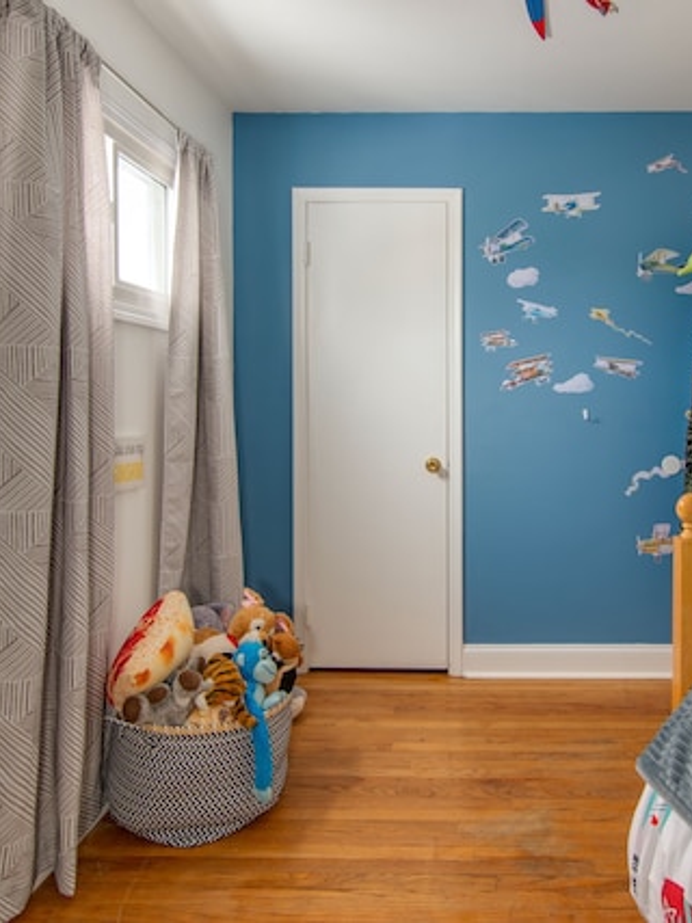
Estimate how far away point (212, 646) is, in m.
2.291
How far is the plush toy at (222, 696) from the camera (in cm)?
208.6
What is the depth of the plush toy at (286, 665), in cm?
234.2
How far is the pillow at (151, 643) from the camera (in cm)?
208.0
